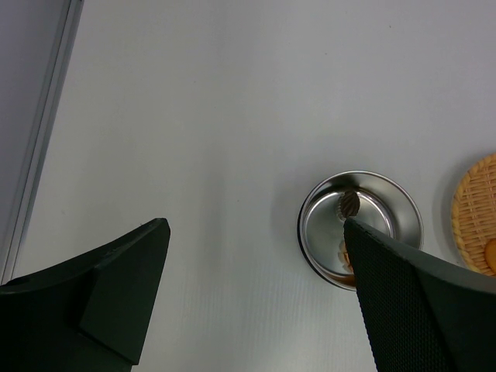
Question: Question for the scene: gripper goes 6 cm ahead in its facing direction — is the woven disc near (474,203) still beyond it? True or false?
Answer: true

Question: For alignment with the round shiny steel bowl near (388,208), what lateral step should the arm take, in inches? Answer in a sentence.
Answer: In the left-right direction, the round shiny steel bowl near (388,208) is displaced from the claw by 6.0 in to the right.

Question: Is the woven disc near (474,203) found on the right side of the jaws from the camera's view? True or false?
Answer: true

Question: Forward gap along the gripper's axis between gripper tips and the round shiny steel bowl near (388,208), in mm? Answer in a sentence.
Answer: Along the gripper's pointing direction, the round shiny steel bowl near (388,208) lies ahead of the fingertips by 119 mm.

